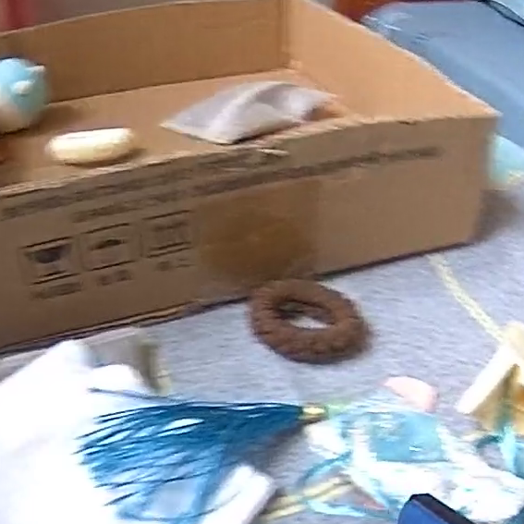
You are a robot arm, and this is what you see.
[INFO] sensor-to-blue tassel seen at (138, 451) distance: 22.6 centimeters.
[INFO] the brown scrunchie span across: 4.9 centimeters.
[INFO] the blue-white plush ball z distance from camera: 40.2 centimeters.
